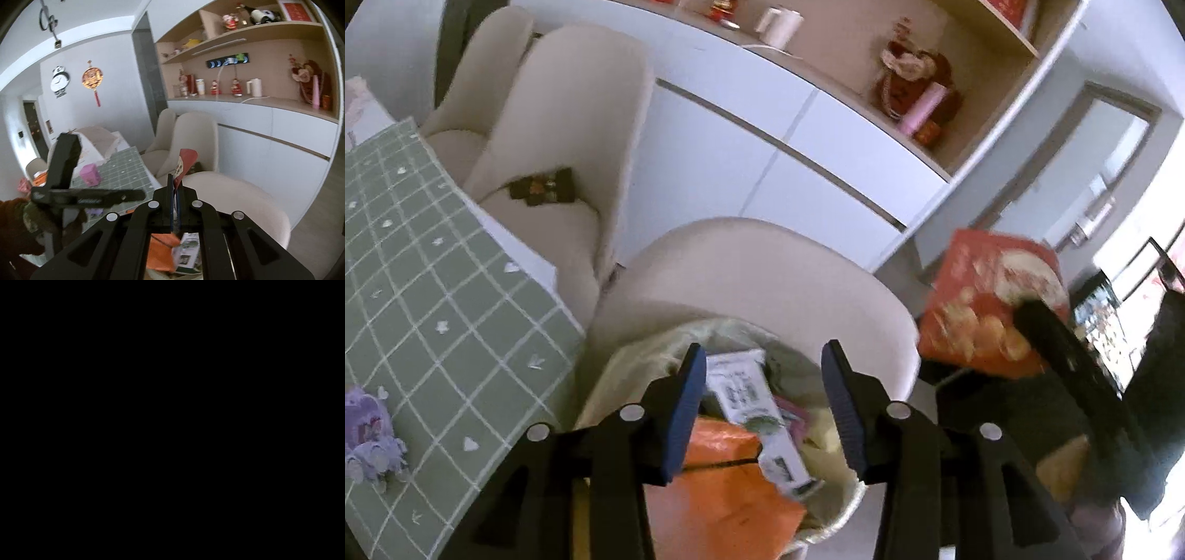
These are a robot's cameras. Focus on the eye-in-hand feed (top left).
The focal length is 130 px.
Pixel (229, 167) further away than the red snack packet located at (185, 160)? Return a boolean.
True
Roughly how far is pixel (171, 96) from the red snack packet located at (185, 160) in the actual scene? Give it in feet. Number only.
5.3
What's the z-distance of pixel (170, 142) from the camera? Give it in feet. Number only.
4.5
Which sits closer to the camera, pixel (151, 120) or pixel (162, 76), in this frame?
pixel (162, 76)
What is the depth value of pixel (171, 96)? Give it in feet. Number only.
5.2
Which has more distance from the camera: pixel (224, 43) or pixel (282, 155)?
pixel (224, 43)
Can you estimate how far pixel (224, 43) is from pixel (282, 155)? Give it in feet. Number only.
3.0
